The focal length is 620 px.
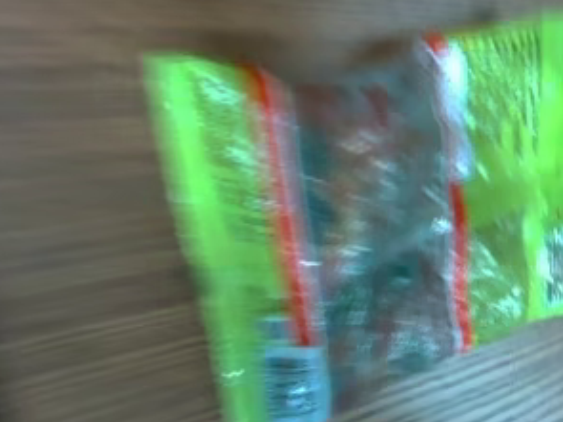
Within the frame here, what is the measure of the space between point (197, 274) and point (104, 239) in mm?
32

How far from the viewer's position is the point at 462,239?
23.5cm

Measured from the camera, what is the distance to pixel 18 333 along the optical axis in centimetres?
19.8

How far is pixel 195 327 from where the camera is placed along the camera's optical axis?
0.221 meters

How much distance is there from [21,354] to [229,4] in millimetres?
125

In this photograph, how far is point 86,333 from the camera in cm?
20.6

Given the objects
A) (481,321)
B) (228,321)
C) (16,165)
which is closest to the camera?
(16,165)

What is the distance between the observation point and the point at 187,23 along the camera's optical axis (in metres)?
0.202

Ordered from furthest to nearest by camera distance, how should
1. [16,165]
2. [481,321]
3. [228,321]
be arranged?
1. [481,321]
2. [228,321]
3. [16,165]

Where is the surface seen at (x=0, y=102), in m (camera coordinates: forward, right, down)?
(0.186, -0.075, -0.029)

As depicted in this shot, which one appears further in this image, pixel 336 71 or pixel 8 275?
pixel 336 71

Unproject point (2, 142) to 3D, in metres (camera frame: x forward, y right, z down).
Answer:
(0.188, -0.076, -0.019)

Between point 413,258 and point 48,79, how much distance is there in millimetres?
131

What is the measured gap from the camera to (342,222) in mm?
211

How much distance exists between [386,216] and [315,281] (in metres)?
0.034

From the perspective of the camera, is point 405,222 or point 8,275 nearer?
point 8,275

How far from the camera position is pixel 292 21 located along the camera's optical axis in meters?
0.216

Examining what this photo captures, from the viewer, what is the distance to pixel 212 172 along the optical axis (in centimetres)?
19.8

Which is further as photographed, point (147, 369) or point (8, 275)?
point (147, 369)

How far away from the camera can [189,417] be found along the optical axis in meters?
0.226

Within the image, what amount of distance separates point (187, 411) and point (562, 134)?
184 mm

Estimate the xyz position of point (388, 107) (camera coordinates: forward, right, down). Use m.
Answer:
(0.215, 0.038, -0.036)

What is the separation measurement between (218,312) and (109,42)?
0.290 feet
